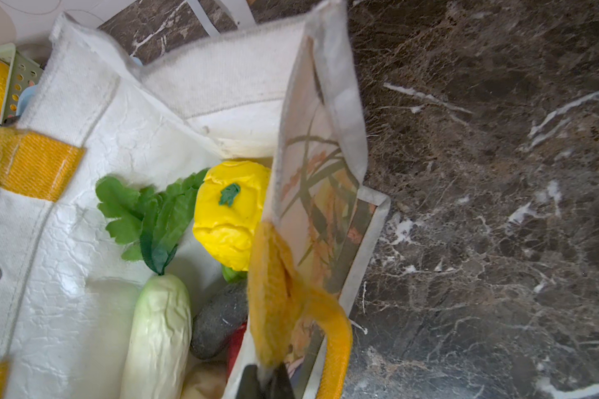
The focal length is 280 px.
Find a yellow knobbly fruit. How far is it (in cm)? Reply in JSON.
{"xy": [230, 198], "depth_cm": 15.9}
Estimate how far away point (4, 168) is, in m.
0.155
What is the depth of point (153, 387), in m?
0.218
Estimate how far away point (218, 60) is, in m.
0.115
